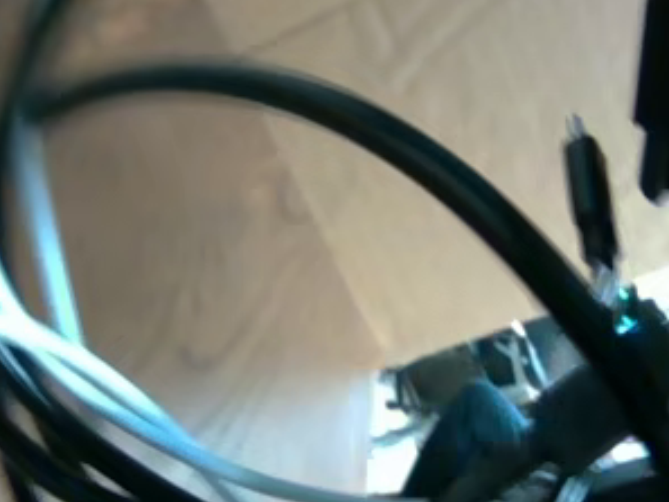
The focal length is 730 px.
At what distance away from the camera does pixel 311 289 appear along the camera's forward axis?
766mm

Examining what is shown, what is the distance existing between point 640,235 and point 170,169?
0.542 metres

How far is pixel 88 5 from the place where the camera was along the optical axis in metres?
0.522

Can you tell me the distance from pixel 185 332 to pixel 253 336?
0.356 feet

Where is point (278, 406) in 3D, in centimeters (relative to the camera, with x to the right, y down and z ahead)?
(-4.6, 12.4, 57.6)

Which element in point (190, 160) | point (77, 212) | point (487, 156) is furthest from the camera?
point (487, 156)

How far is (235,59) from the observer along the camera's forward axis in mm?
796

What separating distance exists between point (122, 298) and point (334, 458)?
0.306 metres

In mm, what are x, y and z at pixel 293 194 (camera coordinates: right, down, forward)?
(-47, -62, 827)

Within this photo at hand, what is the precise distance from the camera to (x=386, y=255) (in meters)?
0.876

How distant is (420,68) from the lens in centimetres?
78.6

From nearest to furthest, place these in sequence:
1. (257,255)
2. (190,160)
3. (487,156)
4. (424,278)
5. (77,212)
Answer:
1. (77,212)
2. (190,160)
3. (257,255)
4. (487,156)
5. (424,278)

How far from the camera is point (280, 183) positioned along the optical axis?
800 mm

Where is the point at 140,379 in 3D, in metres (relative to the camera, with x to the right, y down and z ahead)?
(-0.111, 0.074, 0.409)

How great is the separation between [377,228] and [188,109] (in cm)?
30.5

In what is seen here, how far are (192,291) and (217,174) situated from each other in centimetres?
16.0

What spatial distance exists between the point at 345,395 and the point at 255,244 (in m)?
0.196

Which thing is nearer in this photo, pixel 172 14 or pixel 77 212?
pixel 77 212

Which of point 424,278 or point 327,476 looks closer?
point 327,476

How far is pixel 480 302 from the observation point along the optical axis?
0.886 meters

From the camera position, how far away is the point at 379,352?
928 millimetres

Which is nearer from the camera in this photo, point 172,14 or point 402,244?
point 172,14

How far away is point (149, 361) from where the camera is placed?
1.396 feet
